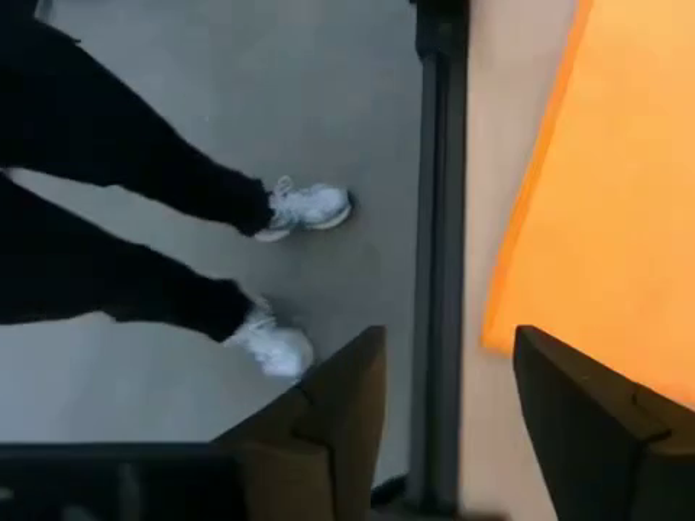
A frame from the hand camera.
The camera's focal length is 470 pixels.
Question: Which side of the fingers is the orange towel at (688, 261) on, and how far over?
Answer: Right 84 mm

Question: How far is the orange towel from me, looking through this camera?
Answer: Approximately 161 mm

